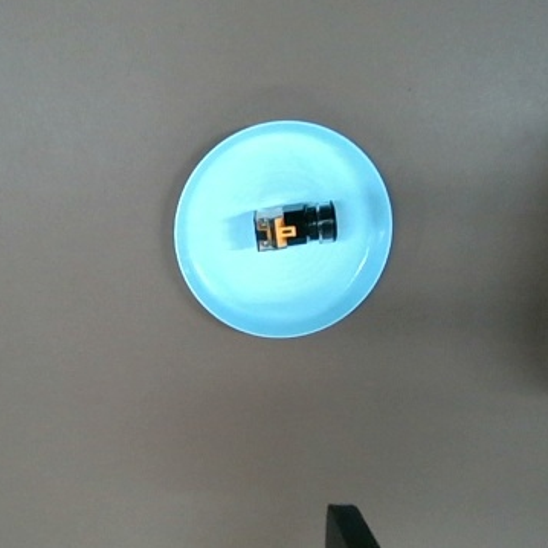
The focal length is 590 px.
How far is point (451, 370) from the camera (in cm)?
55.5
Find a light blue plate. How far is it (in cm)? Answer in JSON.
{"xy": [292, 292], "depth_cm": 53.2}
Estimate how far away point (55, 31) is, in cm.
48.4
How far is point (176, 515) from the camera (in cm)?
60.1
